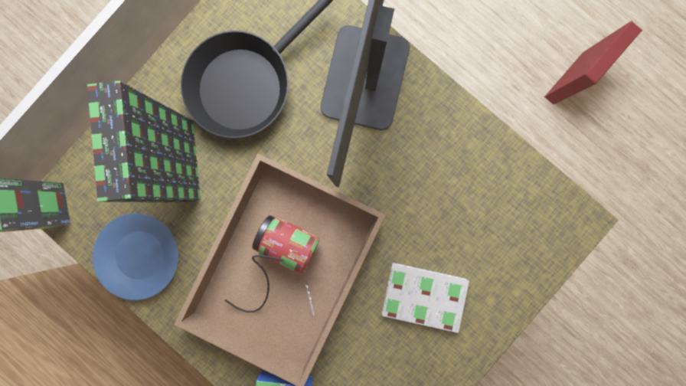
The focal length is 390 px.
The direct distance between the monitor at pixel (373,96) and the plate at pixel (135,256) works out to 65.9 centimeters.
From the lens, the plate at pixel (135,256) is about 88.6 centimeters away.
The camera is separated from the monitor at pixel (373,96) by 88.3 centimeters.
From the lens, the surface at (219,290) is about 88.2 centimeters away.
